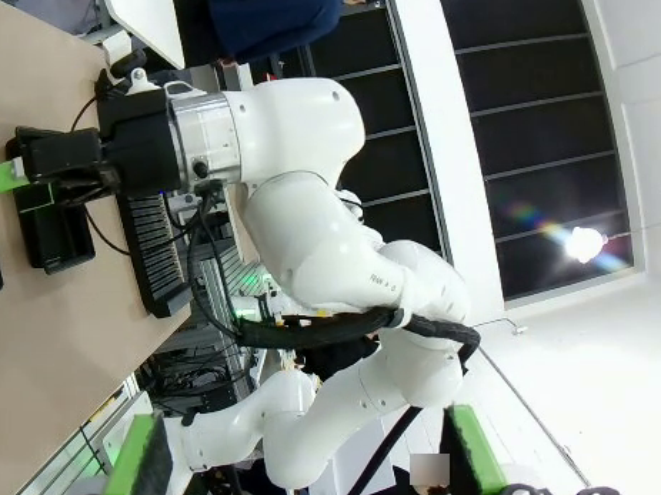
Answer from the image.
<question>How far off is point x=294, y=238 from whoever took this picture in m?</question>
<answer>0.44 meters.</answer>
<question>Please report the distance between the lens and point x=190, y=470. [m]</question>
<answer>0.94 meters.</answer>
<question>distance from point x=190, y=470 to point x=294, y=238 in m?</question>
<answer>0.72 meters.</answer>
<question>How far does point x=660, y=189 lie from the point of view of this shot in m?</question>
<answer>5.07 meters.</answer>
<question>Which sits in front relative to the camera, point x=7, y=417 or point x=630, y=305?</question>
<answer>Point x=7, y=417.</answer>
<question>Ranking point x=548, y=431 and point x=606, y=286 by distance from the camera, which comes out farther?</question>
<answer>Point x=606, y=286.</answer>
